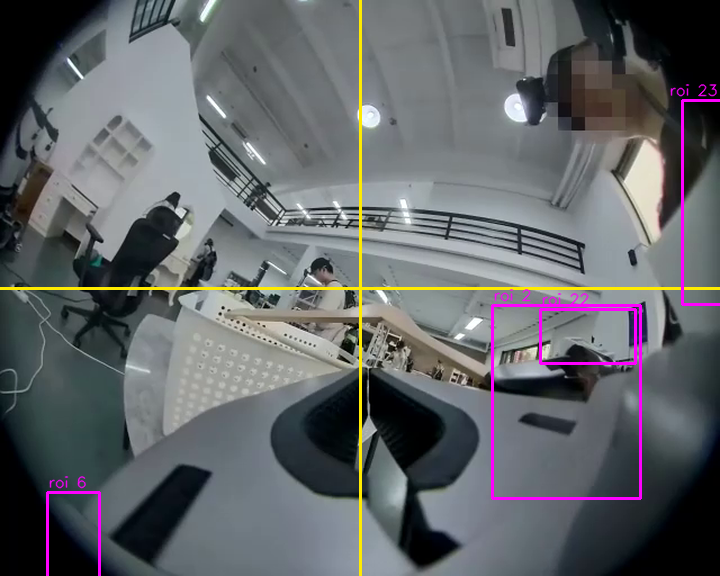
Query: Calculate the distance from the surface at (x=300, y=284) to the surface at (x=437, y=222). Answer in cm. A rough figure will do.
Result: 303
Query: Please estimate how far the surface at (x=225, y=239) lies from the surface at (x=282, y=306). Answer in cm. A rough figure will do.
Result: 337
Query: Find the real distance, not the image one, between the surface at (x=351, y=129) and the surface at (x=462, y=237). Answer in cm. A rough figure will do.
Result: 437
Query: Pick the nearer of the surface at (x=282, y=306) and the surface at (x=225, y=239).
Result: surface at (x=282, y=306)
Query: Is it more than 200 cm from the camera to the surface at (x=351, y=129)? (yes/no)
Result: Yes.
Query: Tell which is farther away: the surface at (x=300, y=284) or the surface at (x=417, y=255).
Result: surface at (x=300, y=284)
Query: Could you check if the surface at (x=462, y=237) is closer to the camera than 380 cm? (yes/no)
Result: Yes.
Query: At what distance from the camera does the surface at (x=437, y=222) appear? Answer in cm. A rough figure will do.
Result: 305
